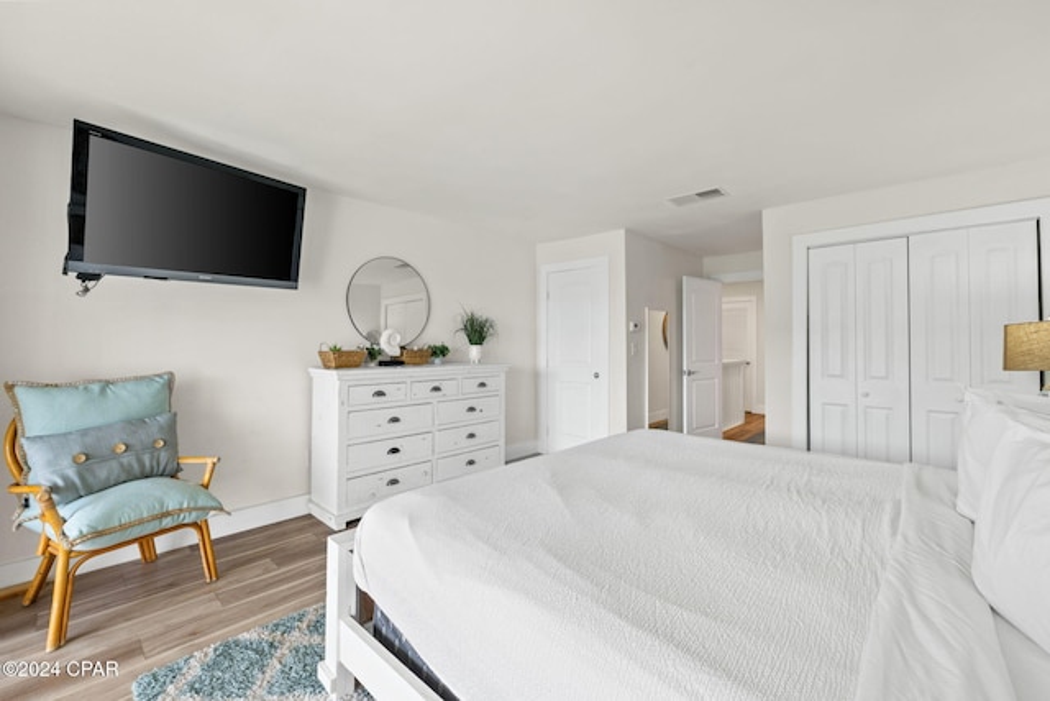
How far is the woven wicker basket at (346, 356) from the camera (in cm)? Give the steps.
Edges: (317, 355), (367, 360)
Real span ≈ 35.1 cm
Apparent span = √((367 - 317)² + (360 - 355)²) = 50 px
Focal length ≈ 460 px
Depth = focal length × real span / apparent span = 460 × 35.1 / 50 = 322.9 cm
